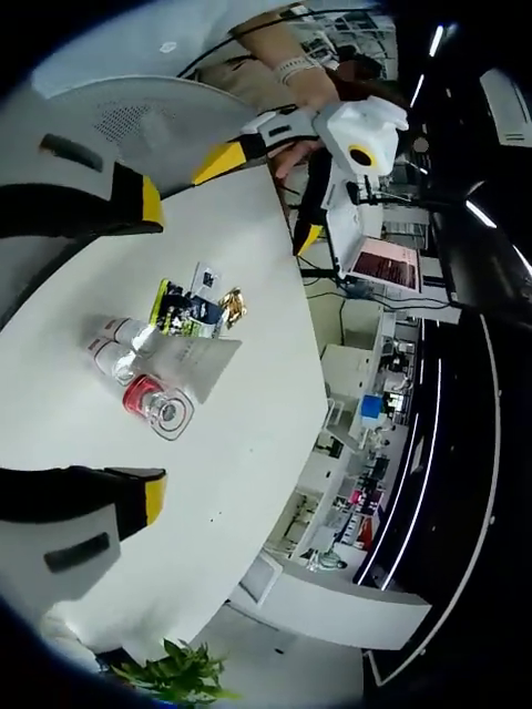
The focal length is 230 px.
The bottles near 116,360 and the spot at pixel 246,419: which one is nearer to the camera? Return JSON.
{"result": "bottles near 116,360"}
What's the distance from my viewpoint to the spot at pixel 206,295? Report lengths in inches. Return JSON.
{"result_in": 15.2}
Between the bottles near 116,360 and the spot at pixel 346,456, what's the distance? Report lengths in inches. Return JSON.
{"result_in": 115.7}
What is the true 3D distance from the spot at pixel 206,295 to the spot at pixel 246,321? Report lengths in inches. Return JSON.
{"result_in": 5.2}
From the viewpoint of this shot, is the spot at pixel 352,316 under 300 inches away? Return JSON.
{"result": true}
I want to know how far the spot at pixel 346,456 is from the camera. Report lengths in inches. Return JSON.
{"result_in": 100.7}
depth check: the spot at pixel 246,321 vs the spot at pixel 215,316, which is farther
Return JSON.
{"result": "spot at pixel 246,321"}
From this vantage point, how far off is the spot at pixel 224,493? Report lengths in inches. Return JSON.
{"result_in": 20.0}
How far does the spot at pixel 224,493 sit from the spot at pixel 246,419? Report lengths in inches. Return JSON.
{"result_in": 8.2}
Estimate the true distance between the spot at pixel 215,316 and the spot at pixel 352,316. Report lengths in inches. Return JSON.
{"result_in": 136.1}
